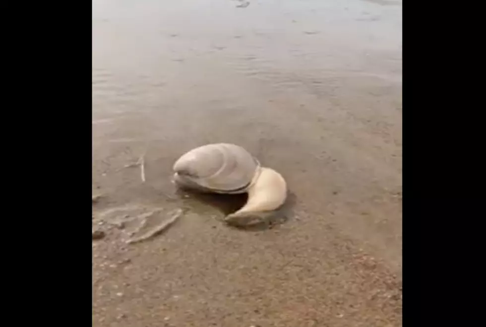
Work out how far the clam is from the camera's viewpoint.

Along the camera's viewing axis, the clam is 0.69 m out.

